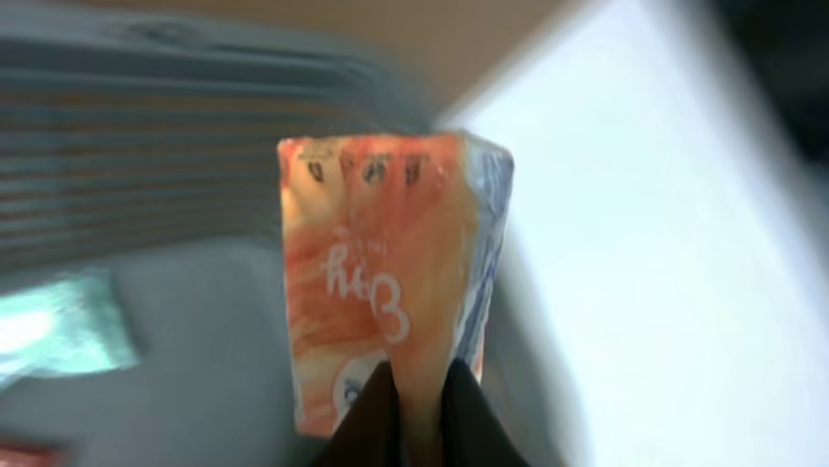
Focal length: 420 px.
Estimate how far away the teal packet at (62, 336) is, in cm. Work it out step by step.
Actual size ≈ 7.1 cm
Edge pixels: (54, 281), (69, 375)
Apparent size = √((69 - 54)² + (375 - 281)²) = 95 px
Depth = focal length × actual size / apparent size = 420 × 7.1 / 95 = 31.4 cm
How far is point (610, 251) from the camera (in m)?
0.550
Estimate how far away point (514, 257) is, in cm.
66.7
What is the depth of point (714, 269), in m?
0.463
